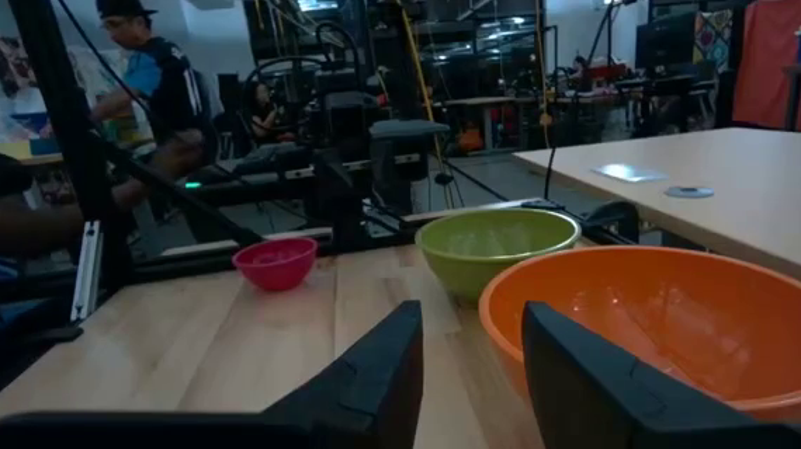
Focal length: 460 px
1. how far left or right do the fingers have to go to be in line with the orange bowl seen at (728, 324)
right 20.6 cm
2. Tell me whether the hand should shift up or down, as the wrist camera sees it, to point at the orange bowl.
down
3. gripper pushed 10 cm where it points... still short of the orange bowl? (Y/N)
Y
